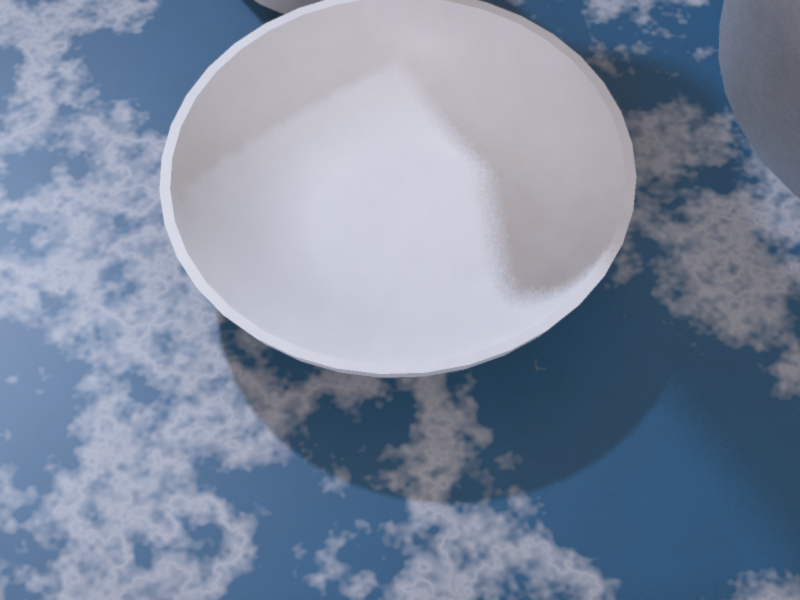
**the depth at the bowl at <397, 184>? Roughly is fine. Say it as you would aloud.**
forty-nine centimetres

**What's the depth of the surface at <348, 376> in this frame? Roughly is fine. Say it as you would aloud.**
forty-six centimetres

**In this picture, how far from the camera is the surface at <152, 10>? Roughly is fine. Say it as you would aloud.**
fifty-four centimetres

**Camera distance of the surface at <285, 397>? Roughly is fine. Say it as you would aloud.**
forty-six centimetres

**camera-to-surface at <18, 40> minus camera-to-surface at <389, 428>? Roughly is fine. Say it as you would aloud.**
eight centimetres

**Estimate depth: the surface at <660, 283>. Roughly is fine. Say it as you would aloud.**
forty-eight centimetres

